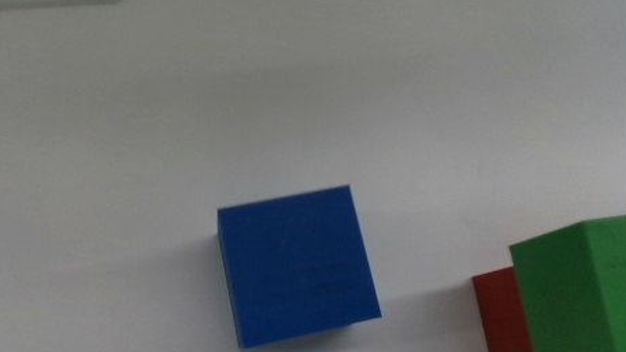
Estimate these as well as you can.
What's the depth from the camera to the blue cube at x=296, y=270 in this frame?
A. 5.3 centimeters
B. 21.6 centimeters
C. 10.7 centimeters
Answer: B
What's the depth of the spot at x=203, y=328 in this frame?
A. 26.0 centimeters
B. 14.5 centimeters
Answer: A
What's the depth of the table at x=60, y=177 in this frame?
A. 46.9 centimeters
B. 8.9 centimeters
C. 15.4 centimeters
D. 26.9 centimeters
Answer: D
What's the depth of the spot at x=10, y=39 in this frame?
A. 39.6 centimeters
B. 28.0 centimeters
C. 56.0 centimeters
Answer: B
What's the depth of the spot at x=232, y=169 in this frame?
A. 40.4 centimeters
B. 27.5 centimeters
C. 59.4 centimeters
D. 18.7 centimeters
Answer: B
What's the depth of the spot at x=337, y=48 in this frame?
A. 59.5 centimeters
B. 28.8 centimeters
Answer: B
